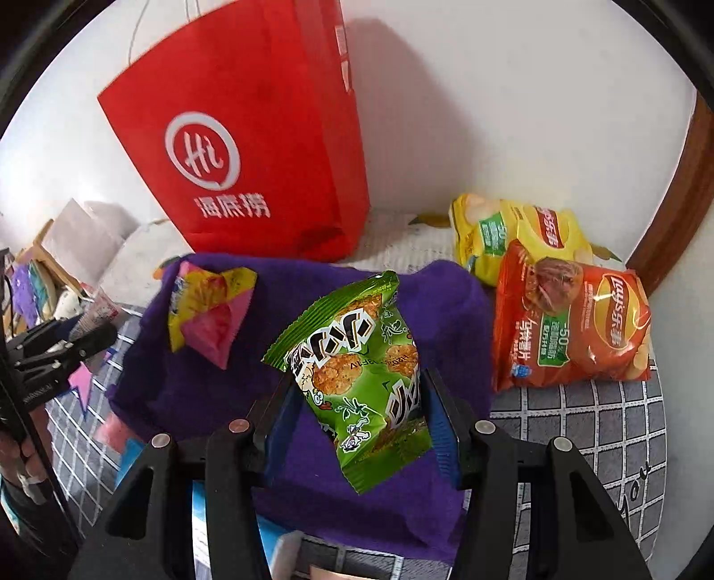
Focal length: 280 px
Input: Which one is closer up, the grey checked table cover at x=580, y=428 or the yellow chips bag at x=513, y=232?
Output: Between the yellow chips bag at x=513, y=232 and the grey checked table cover at x=580, y=428, the nearer to the camera turns out to be the grey checked table cover.
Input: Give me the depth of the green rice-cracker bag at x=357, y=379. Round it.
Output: Along the camera's viewing axis, the green rice-cracker bag at x=357, y=379 is 4in out.
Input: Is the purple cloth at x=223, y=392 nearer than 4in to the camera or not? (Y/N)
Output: N
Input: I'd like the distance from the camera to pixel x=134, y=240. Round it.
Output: Looking through the camera, pixel x=134, y=240 is about 16in away.
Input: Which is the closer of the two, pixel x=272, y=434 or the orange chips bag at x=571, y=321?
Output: In the comparison between pixel x=272, y=434 and the orange chips bag at x=571, y=321, the closer to the camera is pixel x=272, y=434.
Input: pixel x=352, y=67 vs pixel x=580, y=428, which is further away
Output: Of pixel x=352, y=67 and pixel x=580, y=428, the one with the larger depth is pixel x=352, y=67.
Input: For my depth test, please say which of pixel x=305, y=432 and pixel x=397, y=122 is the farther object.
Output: Of pixel x=305, y=432 and pixel x=397, y=122, the camera is farther from pixel x=397, y=122.
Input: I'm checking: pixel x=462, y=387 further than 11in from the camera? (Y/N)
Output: N
